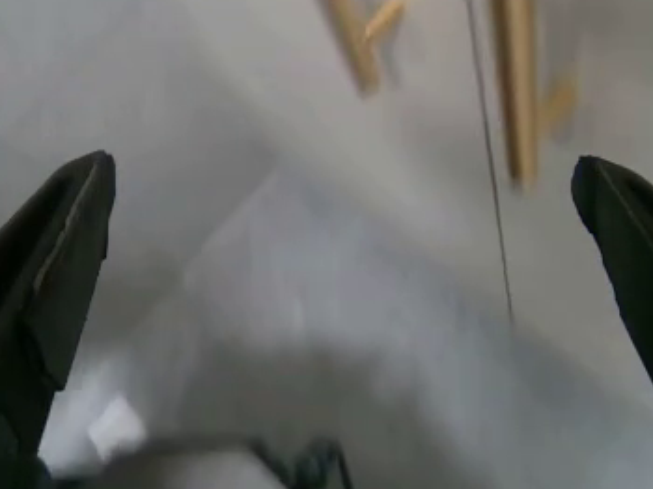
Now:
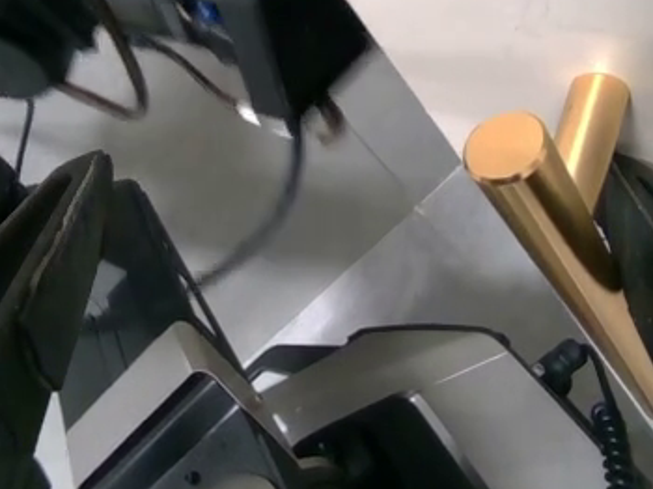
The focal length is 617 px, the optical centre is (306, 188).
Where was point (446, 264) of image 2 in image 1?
[200, 343]
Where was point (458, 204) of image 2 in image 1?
[206, 280]
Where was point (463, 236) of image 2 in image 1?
[214, 313]
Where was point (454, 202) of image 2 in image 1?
[202, 279]
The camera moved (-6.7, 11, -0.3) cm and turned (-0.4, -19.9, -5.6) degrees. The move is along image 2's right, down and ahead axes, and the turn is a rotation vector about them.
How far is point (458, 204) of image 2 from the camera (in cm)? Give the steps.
Match in image 1: (206, 280)
Lens distortion: small
With the camera's turn undone = (206, 280) rotated by (0.4, 19.9, 5.6) degrees = (414, 276)
Shift in y = 276 − 204 = 72 px
Pixels from centre = 276 − 188 = 88 px
Depth = (focal length × move down − pixels from centre × move ahead) / shift = (617 × 11 − 88 × (-0.3)) / 72 = (6787 − (-26.4)) / 72 = 6813.4 / 72 = 94.6 cm
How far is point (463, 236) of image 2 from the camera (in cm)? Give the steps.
Match in image 1: (214, 313)
Lens distortion: small
With the camera's turn undone = (214, 313) rotated by (0.4, 19.9, 5.6) degrees = (418, 310)
Shift in y = 310 − 236 = 74 px
Pixels from centre = 310 − 188 = 122 px
Depth = (focal length × move down − pixels from centre × move ahead) / shift = (617 × 11 − 122 × (-0.3)) / 74 = (6787 − (-36.6)) / 74 = 6823.6 / 74 = 92.2 cm
